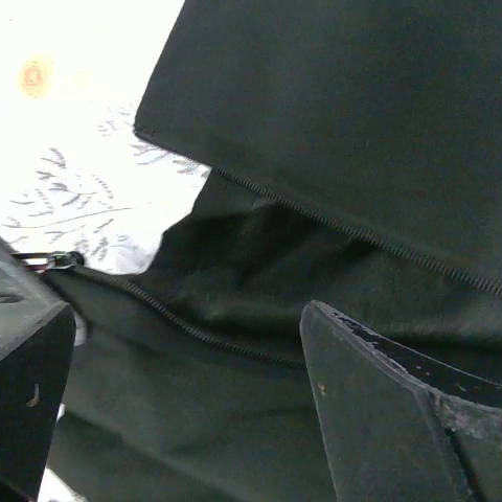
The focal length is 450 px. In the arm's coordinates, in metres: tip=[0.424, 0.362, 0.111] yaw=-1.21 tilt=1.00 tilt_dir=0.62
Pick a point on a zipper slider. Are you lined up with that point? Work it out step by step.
Zipper slider: at (56, 260)
Where the gripper would land if it went straight down: (251, 304)
Error right in the picture: about -0.091 m
Error up in the picture: about 0.023 m
Picture right, in the arm's axes = (cos(yaw), sin(yaw)) = (cos(-1.21), sin(-1.21)) = (0.353, -0.936)
Picture up, in the arm's axes = (-sin(yaw), cos(yaw)) = (0.936, 0.353)
Move = error right * picture right + error up * picture up = -0.091 * (0.353, -0.936) + 0.023 * (0.936, 0.353) = (-0.011, 0.093) m
New position = tip + move = (0.424, 0.362) + (-0.011, 0.093) = (0.413, 0.455) m
Length of the move = sqrt((-0.011)^2 + 0.093^2) = 0.094 m
Lined up (within 0.02 m)? 0.094 >= 0.02, so no
